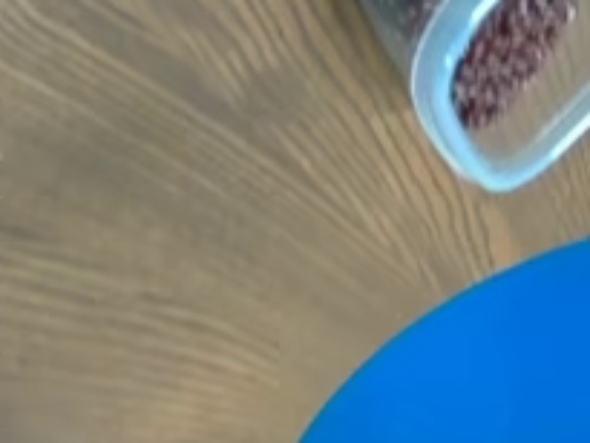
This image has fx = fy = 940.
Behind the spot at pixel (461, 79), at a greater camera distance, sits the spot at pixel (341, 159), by 87 millimeters.
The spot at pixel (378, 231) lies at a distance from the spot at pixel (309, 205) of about 86 millimeters.
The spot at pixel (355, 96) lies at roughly 450 millimeters from the camera.
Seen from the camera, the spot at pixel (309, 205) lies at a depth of 494 millimeters.
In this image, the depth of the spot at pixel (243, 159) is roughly 428 millimeters.
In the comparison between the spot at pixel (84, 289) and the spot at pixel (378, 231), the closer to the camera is the spot at pixel (84, 289).
